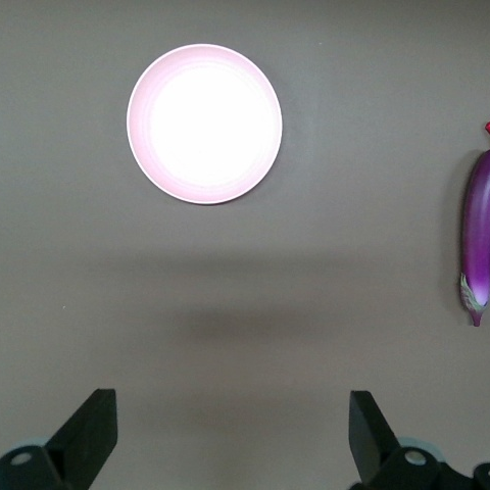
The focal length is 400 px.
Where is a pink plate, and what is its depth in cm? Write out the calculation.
Location: (205, 111)
Endpoints: (148, 67), (261, 180)
Span in pixels = √((261 − 148)² + (180 − 67)²) = 160 px
Actual span ≈ 19.8 cm
Distance = focal length × actual span ÷ span in pixels = 400 × 19.8 ÷ 160 = 49.5 cm
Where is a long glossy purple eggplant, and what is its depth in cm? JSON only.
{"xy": [486, 184], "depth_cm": 51.9}
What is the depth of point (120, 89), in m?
0.52
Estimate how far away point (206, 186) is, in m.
0.53
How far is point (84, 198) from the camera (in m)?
0.54
